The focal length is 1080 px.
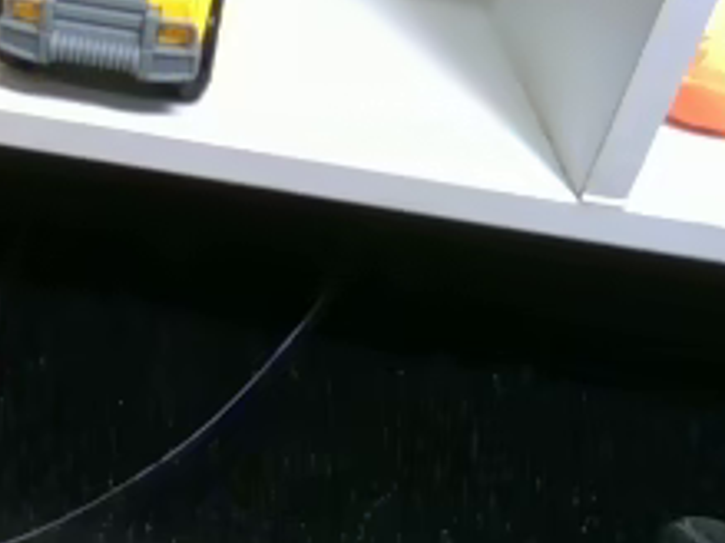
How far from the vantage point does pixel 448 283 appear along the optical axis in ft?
1.42

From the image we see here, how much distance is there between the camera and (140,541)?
0.29 metres

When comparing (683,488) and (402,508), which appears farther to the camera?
(683,488)

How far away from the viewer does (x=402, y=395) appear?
1.223 ft

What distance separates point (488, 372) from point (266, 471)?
10.1cm

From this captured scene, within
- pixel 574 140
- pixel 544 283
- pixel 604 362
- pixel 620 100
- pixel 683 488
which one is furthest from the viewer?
pixel 544 283

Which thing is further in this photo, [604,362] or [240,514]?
[604,362]

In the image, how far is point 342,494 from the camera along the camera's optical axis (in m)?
0.33

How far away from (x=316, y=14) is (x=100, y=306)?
127 mm

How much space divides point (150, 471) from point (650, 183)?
16.3 cm

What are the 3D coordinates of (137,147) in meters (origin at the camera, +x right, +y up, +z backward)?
(-0.062, 0.034, -0.294)

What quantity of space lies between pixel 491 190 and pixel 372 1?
0.13 metres

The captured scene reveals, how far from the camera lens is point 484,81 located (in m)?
0.37

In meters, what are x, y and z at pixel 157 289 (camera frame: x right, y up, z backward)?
(-0.074, -0.007, -0.384)

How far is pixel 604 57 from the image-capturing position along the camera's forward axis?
12.52 inches

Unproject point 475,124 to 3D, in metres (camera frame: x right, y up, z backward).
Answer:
(0.031, 0.044, -0.340)

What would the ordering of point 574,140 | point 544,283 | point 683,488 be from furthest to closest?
point 544,283
point 683,488
point 574,140

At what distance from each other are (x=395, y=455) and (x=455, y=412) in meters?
0.03

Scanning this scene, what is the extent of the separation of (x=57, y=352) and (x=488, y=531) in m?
0.14

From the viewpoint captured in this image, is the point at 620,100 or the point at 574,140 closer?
the point at 620,100

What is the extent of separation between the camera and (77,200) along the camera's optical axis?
1.361ft

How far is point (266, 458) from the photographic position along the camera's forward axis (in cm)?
33.1

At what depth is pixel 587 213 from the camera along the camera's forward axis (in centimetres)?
31.7
